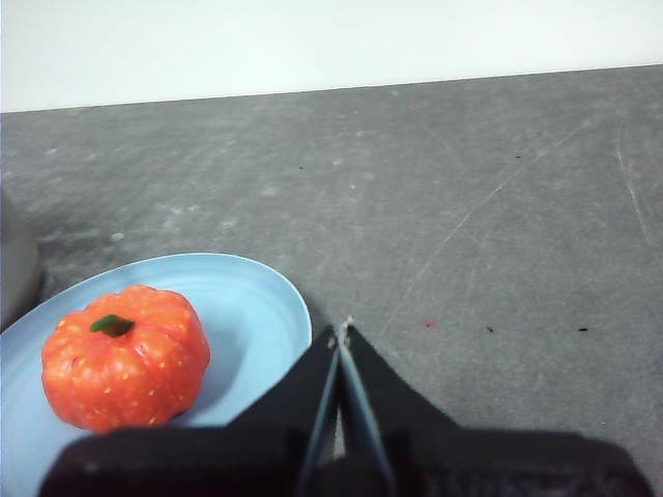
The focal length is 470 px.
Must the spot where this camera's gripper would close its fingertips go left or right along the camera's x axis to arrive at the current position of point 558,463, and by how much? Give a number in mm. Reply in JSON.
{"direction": "right", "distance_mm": 25}

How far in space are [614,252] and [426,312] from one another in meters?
0.146

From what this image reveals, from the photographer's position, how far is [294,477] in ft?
0.211

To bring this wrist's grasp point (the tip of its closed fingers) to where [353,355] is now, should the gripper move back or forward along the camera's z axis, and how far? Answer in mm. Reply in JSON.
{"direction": "back", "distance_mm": 28}

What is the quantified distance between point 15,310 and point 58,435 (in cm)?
10.1

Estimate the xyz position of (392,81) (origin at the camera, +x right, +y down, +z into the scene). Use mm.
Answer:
(81, -259, 730)

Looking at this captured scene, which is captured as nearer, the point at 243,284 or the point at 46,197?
the point at 243,284

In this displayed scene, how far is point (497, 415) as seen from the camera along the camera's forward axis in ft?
0.781

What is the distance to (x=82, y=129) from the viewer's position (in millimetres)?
701

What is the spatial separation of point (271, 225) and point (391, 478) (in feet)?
1.180

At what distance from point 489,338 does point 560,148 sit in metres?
0.284

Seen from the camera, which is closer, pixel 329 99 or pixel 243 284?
pixel 243 284

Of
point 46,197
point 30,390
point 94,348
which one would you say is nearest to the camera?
point 94,348

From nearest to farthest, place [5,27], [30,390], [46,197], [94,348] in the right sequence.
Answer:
1. [94,348]
2. [30,390]
3. [46,197]
4. [5,27]

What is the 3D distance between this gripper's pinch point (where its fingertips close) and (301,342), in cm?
14.6

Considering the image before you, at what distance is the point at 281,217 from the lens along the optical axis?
42.6 centimetres

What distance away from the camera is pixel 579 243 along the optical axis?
34.5 centimetres

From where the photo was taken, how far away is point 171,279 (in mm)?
343

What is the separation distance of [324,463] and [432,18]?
70.0cm

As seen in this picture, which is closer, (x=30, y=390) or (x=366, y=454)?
(x=366, y=454)

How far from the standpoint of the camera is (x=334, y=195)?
45.1 cm

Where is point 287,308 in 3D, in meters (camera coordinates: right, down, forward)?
(-0.034, 0.040, 0.303)

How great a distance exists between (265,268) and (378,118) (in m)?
0.355

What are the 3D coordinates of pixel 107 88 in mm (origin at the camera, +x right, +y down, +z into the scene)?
(-393, -268, 793)

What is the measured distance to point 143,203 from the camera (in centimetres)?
48.0

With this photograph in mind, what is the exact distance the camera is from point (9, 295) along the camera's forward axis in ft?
0.984

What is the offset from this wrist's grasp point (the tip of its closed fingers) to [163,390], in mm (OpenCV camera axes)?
(-86, 44, 94)
